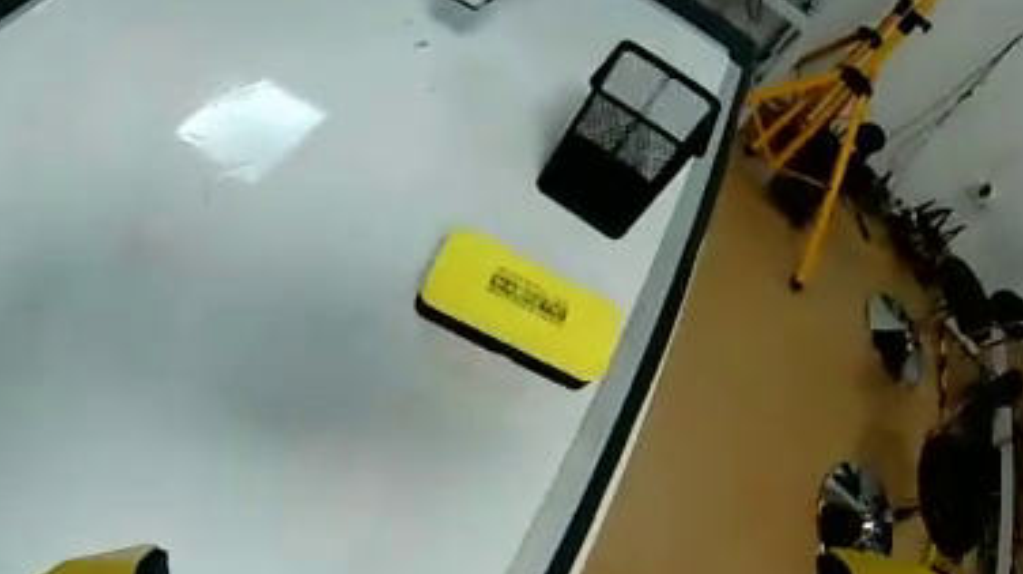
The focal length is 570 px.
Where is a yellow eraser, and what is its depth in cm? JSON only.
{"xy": [493, 297], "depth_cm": 30.7}
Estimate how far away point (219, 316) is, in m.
0.279
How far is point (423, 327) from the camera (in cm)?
31.4
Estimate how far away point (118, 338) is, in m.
0.254
